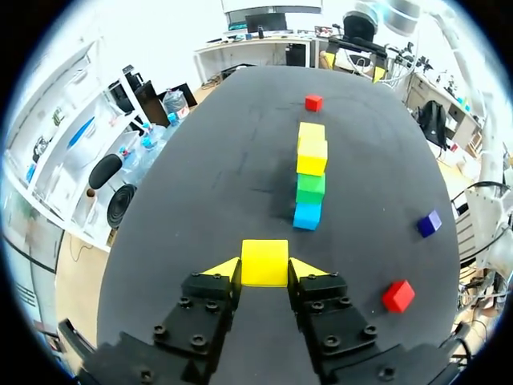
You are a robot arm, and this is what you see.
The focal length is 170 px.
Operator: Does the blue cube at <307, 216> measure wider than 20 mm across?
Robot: Yes.
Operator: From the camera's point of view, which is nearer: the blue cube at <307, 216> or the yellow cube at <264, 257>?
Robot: The yellow cube.
